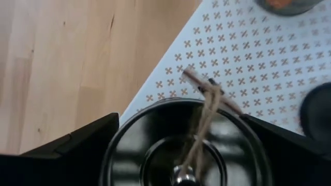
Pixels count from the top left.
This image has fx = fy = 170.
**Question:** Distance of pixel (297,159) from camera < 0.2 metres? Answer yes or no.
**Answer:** Yes.

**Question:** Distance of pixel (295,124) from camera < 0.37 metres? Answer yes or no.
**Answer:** Yes.

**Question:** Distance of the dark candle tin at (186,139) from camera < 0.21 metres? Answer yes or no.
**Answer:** Yes.

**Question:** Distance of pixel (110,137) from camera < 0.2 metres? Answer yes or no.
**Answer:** Yes.

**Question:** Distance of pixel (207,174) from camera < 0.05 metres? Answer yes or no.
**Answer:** No.

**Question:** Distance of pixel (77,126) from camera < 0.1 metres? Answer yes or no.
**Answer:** No.

